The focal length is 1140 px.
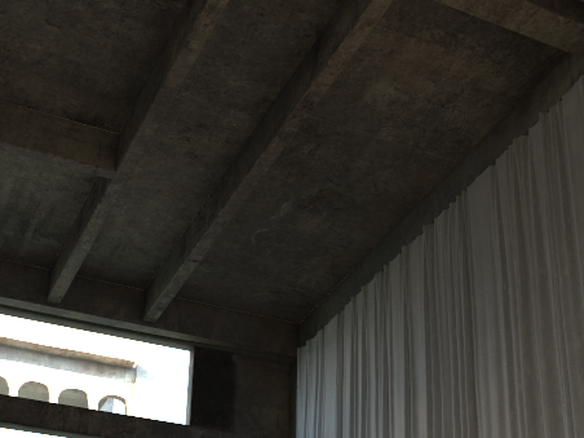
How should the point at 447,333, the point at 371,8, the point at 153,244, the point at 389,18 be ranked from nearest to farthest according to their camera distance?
1. the point at 371,8
2. the point at 389,18
3. the point at 447,333
4. the point at 153,244

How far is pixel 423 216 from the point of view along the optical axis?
15376 millimetres

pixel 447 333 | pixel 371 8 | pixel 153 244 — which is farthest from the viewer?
pixel 153 244

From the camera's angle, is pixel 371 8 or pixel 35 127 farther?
pixel 35 127

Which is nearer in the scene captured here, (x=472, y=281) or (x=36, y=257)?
(x=472, y=281)

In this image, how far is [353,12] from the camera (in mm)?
12024

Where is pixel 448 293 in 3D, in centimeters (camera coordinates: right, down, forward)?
(190, 89, 1373)

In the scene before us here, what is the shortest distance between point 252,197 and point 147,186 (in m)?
1.36

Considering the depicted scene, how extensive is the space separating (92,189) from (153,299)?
2.45 metres

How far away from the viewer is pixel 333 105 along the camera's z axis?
45.6 ft

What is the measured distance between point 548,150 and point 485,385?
8.75ft

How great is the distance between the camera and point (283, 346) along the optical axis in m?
18.5

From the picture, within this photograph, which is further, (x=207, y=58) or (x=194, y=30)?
(x=207, y=58)

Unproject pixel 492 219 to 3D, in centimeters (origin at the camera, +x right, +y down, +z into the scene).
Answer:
(233, -1, 1319)

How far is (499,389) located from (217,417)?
264 inches

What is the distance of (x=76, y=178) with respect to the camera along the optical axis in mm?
15438

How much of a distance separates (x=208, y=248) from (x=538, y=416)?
5.92 m

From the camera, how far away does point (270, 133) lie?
1372cm

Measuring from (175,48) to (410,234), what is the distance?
4.55m

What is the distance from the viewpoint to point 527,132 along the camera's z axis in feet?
42.8

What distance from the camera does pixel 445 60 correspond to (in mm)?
13095

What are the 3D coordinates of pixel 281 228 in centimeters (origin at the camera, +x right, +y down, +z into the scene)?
(-14, 14, 1628)

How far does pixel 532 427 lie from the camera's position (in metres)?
11.3
